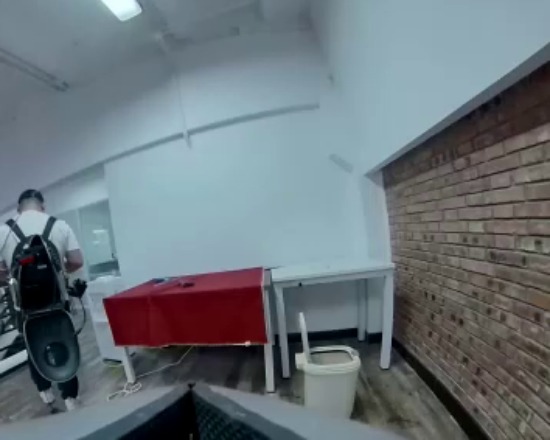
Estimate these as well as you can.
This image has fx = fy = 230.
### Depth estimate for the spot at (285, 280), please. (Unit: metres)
Somewhere near 1.53 m.

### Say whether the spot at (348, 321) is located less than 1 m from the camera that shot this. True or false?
False

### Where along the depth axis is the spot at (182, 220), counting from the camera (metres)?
Its depth is about 2.13 m.

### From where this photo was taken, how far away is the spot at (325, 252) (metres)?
2.13 m or so.

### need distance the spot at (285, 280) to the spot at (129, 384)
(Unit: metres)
~1.46 m

